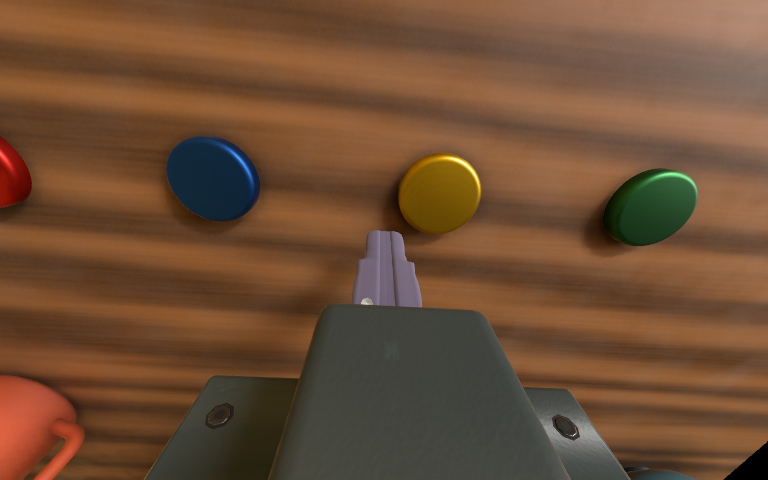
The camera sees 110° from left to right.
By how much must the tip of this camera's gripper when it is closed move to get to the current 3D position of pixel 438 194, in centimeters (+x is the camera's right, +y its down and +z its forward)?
(3.4, -3.0, -0.3)

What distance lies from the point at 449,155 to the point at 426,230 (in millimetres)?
48

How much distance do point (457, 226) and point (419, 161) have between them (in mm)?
49

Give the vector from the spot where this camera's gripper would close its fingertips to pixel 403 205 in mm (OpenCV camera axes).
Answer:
(12, -24, 0)

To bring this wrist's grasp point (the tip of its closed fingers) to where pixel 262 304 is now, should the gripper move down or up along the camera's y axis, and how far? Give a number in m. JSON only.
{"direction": "down", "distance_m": 0.049}

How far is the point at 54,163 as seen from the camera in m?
0.16

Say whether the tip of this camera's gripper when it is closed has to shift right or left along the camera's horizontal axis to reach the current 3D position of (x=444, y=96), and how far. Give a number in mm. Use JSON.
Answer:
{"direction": "right", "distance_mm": 34}

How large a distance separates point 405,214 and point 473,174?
47mm

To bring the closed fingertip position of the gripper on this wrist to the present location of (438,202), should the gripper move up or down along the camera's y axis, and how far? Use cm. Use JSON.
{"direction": "up", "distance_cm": 2.5}

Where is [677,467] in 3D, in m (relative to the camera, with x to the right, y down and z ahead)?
(0.352, 0.273, 0.323)

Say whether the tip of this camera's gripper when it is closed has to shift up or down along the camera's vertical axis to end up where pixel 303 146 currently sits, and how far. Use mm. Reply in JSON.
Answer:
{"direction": "up", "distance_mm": 58}

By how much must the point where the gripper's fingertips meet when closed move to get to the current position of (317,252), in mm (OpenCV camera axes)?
(-48, 7, 24)

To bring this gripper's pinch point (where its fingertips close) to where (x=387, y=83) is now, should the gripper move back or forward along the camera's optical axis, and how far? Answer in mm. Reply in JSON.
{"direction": "back", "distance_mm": 20}

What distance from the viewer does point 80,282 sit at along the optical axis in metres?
0.20

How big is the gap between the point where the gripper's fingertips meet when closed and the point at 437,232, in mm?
37

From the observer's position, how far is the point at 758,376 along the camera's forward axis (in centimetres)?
25.5

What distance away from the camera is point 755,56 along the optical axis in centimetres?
14.5

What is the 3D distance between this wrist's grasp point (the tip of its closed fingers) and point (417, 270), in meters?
0.04

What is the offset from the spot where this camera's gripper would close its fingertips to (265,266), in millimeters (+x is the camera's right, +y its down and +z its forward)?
(-87, 17, 29)

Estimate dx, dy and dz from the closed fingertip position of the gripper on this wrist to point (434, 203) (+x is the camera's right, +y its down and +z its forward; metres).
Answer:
(0.032, -0.025, 0.000)
